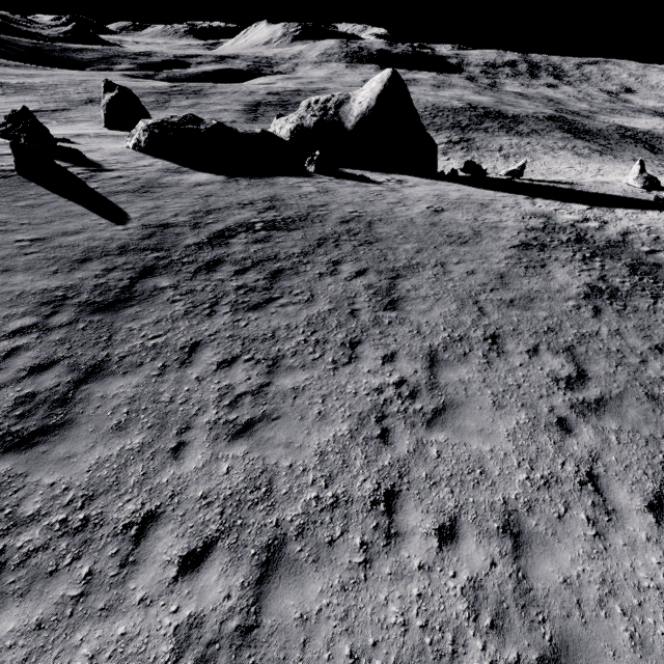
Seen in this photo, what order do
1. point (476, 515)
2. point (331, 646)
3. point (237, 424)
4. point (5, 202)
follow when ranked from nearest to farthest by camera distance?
point (331, 646), point (476, 515), point (237, 424), point (5, 202)

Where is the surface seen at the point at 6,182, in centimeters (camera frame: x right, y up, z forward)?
(-1421, 655, 1450)

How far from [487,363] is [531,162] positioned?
50.4m

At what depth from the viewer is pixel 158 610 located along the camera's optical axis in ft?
15.2

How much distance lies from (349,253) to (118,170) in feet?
44.1

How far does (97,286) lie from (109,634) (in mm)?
8697

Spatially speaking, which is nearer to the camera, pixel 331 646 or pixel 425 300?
pixel 331 646

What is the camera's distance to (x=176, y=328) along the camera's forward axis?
8922 mm

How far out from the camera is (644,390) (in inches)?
332

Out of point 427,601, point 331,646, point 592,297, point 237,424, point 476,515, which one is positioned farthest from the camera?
point 592,297

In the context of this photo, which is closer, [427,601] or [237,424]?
[427,601]

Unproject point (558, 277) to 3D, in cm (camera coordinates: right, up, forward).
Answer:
(852, 205, 1248)

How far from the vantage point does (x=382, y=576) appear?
5.10 metres

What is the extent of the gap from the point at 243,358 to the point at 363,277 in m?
5.24

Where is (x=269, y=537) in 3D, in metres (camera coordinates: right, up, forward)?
(-1.02, -3.35, 5.39)

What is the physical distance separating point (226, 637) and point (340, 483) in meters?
2.64

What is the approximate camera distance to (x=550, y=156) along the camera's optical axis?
161ft

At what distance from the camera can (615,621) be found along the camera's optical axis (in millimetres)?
4855

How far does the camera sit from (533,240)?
15.0 m

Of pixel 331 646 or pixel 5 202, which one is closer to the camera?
pixel 331 646

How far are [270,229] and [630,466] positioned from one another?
1298 centimetres

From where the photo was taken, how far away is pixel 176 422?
22.5 feet

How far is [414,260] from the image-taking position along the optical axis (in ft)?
41.4
